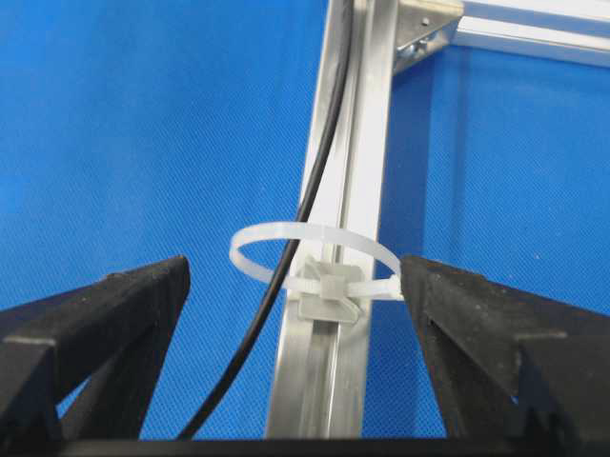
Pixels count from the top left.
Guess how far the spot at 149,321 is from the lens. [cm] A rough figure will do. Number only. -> 13
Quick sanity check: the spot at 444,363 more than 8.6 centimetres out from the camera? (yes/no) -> yes
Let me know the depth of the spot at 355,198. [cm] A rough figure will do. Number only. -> 23
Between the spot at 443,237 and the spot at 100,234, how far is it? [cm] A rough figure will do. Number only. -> 14
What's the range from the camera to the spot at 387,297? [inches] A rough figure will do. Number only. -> 8
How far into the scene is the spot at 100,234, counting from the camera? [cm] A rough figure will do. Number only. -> 24
